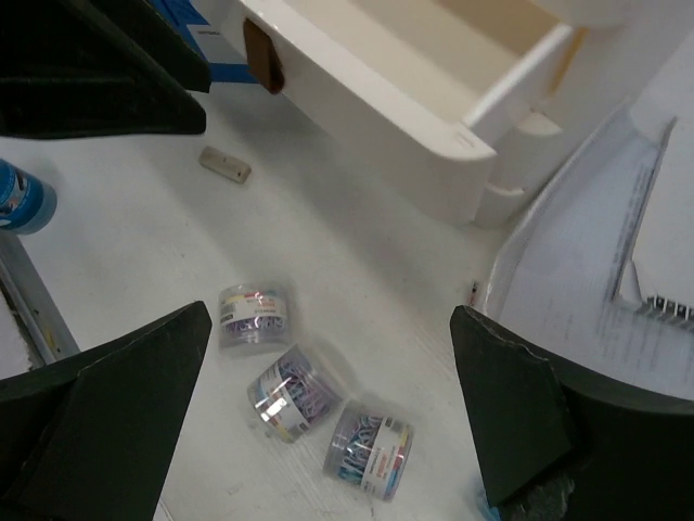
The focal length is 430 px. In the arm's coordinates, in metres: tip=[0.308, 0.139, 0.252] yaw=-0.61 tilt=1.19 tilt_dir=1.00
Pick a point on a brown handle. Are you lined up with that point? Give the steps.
Brown handle: pixel (261, 54)
Where the gripper would land if lowered straight down: (369, 364)
Offset right in the image ≈ -0.042 m
Offset up in the image ≈ 0.142 m
Image right, in the arm's axes = (cos(yaw), sin(yaw)) = (cos(-0.61), sin(-0.61)) = (0.820, -0.573)
Image up, in the arm's axes = (-sin(yaw), cos(yaw)) = (0.573, 0.820)
Move = offset right * image right + offset up * image up = -0.042 * (0.820, -0.573) + 0.142 * (0.573, 0.820) = (0.047, 0.141) m
New position = tip + move = (0.308, 0.139) + (0.047, 0.141) = (0.355, 0.280) m
Length of the move = sqrt(0.047^2 + 0.141^2) = 0.149 m
Lined up (within 0.02 m)? 0.149 >= 0.02, so no
